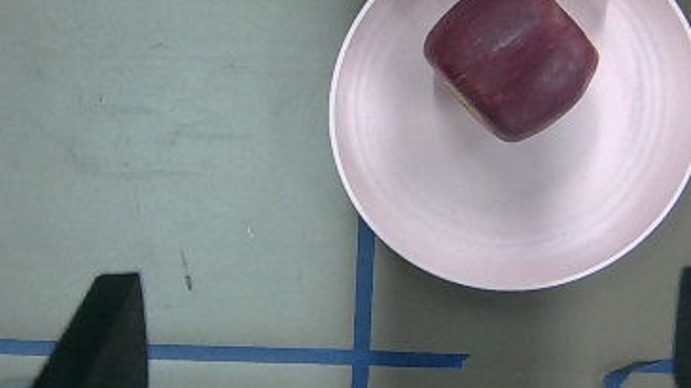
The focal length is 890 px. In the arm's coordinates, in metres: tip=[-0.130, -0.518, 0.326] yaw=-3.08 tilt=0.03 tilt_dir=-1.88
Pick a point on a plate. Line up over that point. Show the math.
Plate: at (487, 212)
Going straight down, the gripper lands at: (374, 44)
Offset right in the image ≈ 0.062 m
Offset up in the image ≈ -0.099 m
Image right, in the arm's axes = (cos(yaw), sin(yaw)) = (cos(-3.08), sin(-3.08)) = (-0.998, -0.062)
Image up, in the arm's axes = (-sin(yaw), cos(yaw)) = (0.062, -0.998)
Move = offset right * image right + offset up * image up = 0.062 * (-0.998, -0.062) + (-0.099) * (0.062, -0.998) = (-0.068, 0.095) m
Goal = tip + move = (-0.130, -0.518) + (-0.068, 0.095) = (-0.198, -0.423) m
Distance to move = sqrt((-0.068)^2 + 0.095^2) = 0.117 m
Lined up before moving (within 0.02 m)? 0.117 >= 0.02, so no
